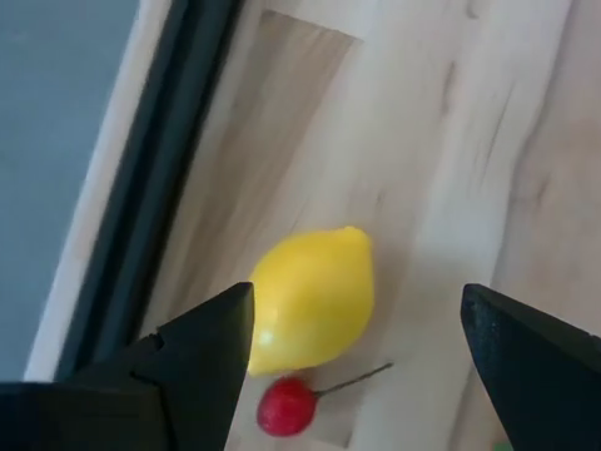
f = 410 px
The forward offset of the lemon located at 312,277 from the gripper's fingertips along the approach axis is 0.9 in.
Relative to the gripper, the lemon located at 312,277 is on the left.
